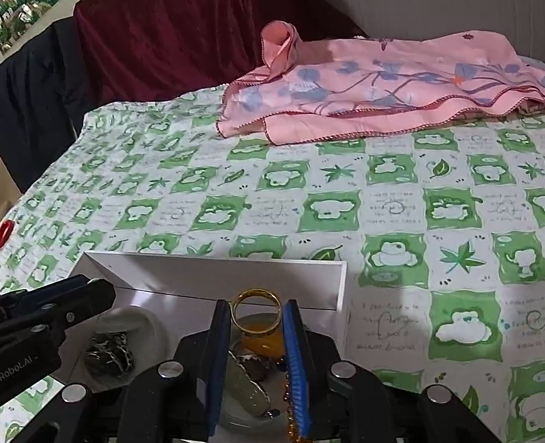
distance camera to the spot at (364, 246): 205mm
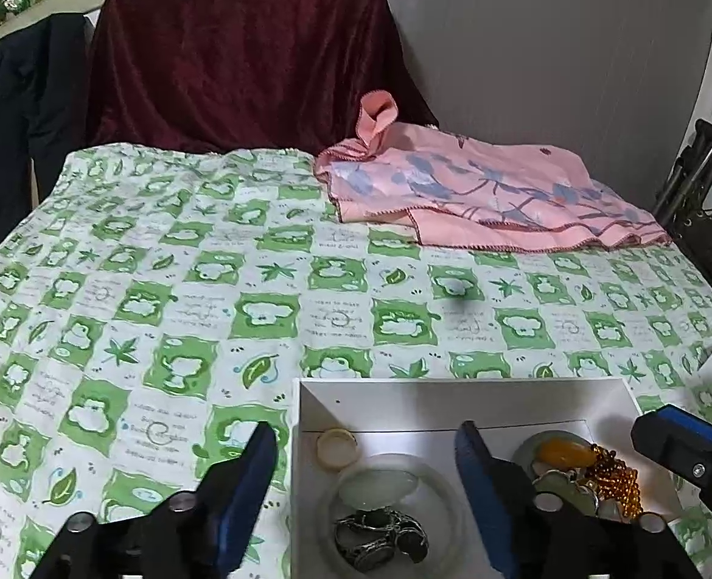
distance camera to the spot at (425, 370): 224mm
